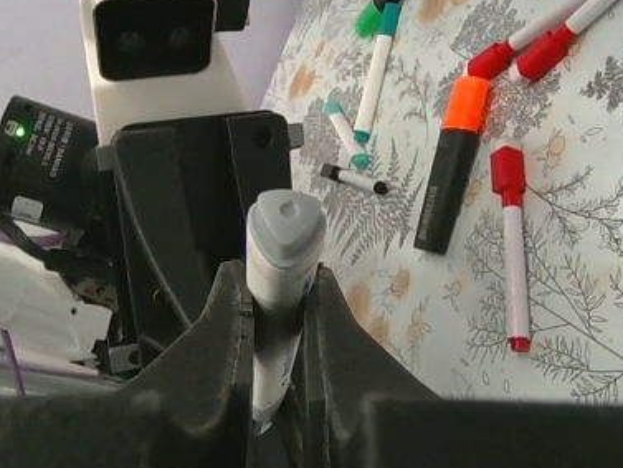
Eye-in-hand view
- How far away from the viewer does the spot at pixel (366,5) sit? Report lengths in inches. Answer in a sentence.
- The spot at pixel (366,5) appears at a camera distance of 24.0 inches.
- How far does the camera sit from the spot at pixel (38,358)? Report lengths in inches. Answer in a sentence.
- From the viewpoint of this photo, the spot at pixel (38,358) is 36.8 inches away.
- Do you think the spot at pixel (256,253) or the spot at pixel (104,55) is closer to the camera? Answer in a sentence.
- For the spot at pixel (256,253) versus the spot at pixel (104,55), closer to the camera is the spot at pixel (256,253).
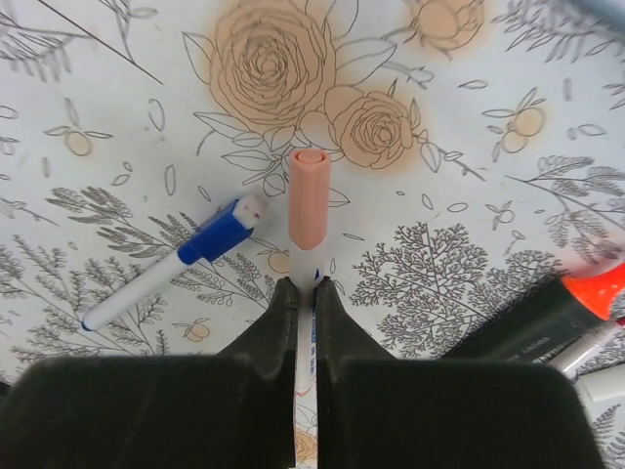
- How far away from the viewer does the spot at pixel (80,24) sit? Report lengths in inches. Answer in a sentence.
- The spot at pixel (80,24) appears at a camera distance of 4.7 inches.
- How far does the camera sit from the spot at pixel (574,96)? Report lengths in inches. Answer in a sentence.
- From the viewpoint of this photo, the spot at pixel (574,96) is 4.9 inches away.
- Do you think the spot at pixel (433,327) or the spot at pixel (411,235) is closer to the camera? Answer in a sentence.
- For the spot at pixel (433,327) versus the spot at pixel (411,235), closer to the camera is the spot at pixel (411,235).
